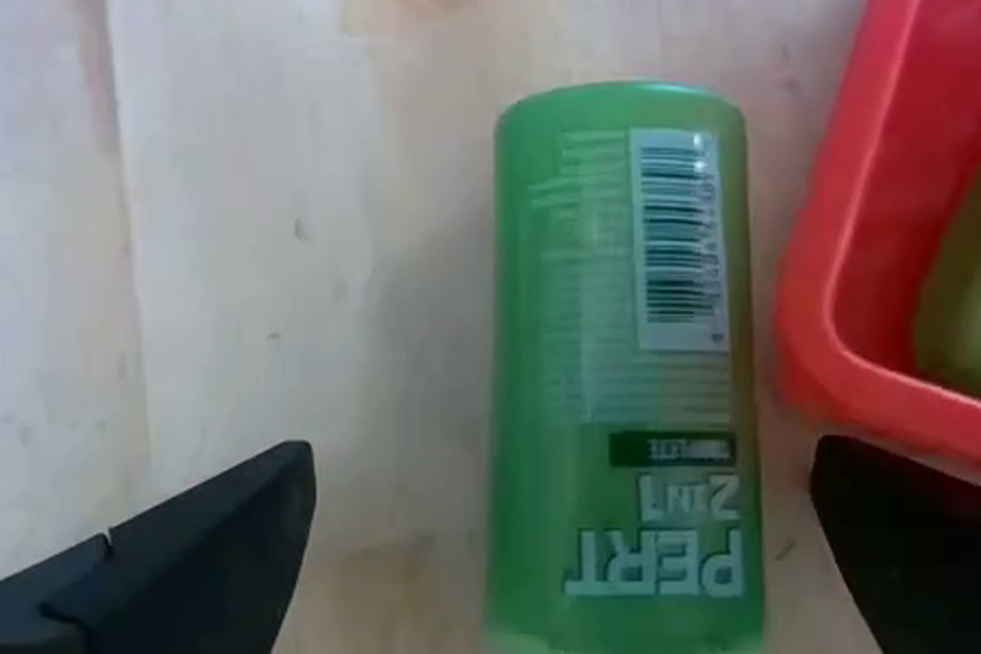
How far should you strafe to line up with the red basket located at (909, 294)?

right by 5.1 cm

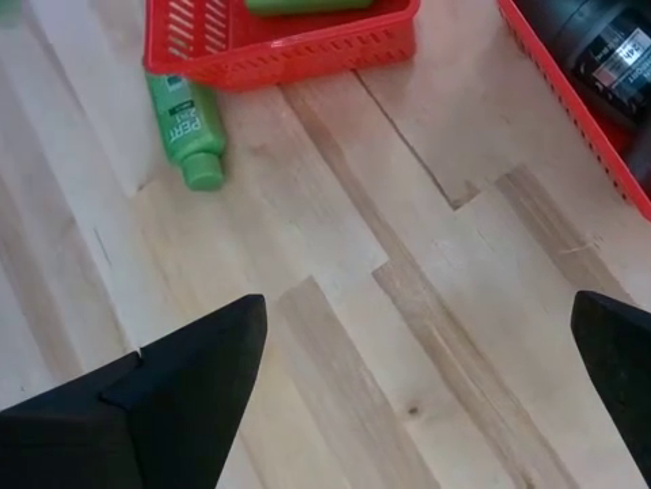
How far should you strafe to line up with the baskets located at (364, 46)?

left by 2.3 cm

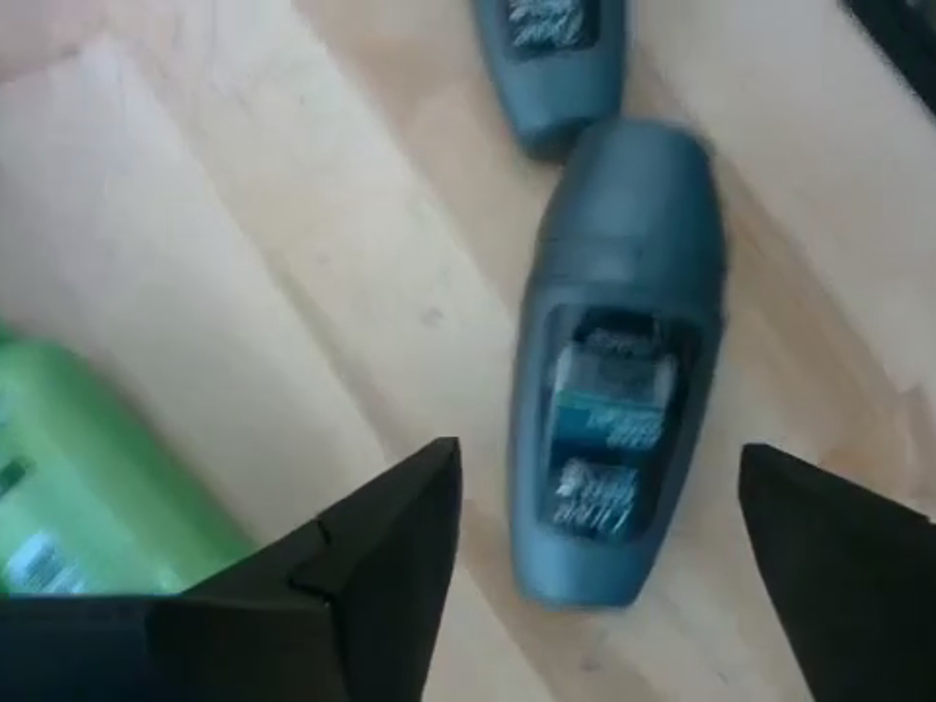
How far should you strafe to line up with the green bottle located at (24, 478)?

left by 12.0 cm

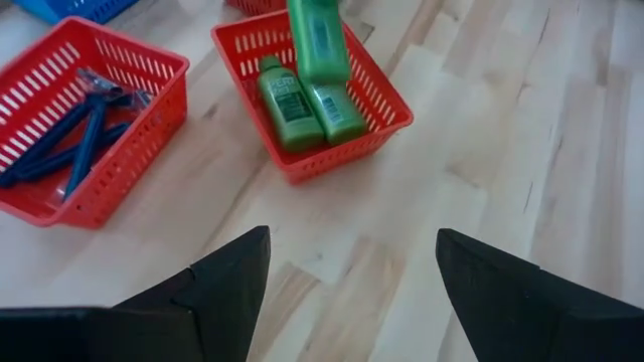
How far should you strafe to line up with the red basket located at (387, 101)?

right by 4.4 cm

